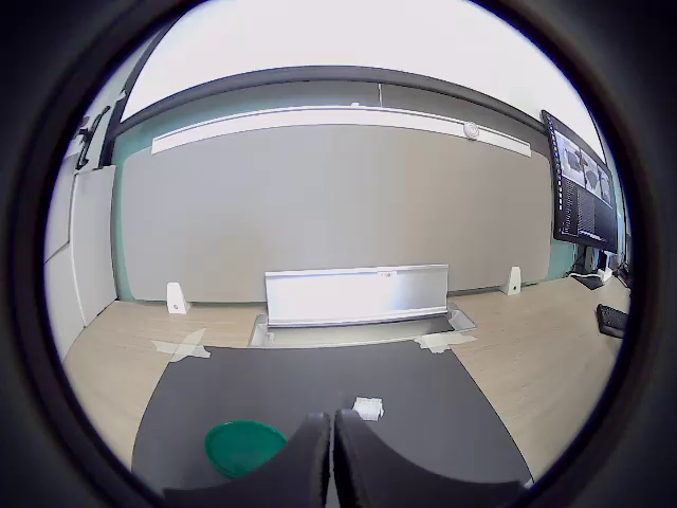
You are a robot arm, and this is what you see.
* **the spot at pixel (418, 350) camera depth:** 378 millimetres
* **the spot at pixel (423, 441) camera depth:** 213 millimetres
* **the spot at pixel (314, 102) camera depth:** 460 millimetres
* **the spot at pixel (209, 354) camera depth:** 356 millimetres
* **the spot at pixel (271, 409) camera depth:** 266 millimetres
